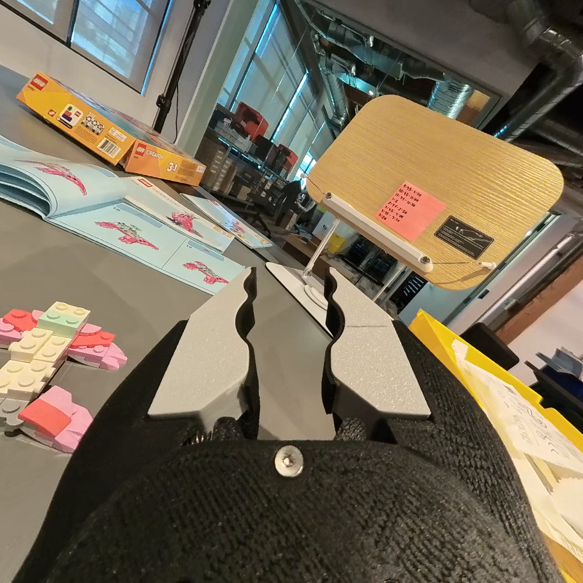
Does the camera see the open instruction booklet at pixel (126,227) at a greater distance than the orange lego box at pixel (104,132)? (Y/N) N.
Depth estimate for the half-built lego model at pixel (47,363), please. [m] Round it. 0.12 metres.
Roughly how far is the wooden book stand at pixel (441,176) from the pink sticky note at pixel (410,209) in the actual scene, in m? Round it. 0.07 metres.
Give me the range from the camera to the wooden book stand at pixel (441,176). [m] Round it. 0.39 metres.
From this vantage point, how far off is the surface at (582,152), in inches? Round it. 94 inches.
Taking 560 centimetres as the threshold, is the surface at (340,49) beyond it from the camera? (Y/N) N.
